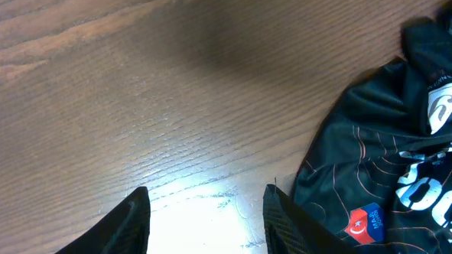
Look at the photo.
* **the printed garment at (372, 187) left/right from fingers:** right 14.9 centimeters
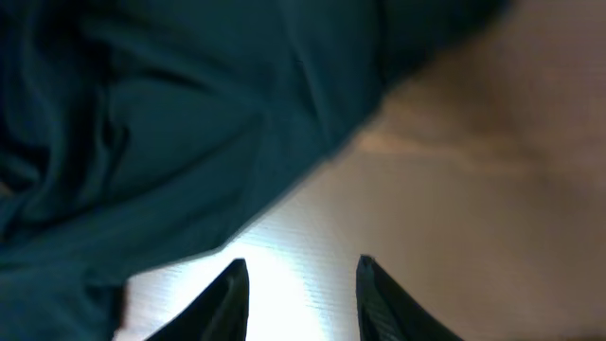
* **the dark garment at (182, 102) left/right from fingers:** left 10.4 centimeters
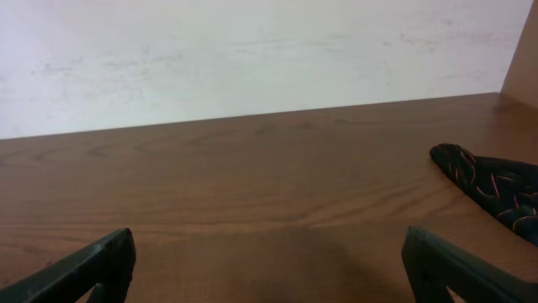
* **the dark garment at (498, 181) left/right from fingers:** right 29.2 centimeters
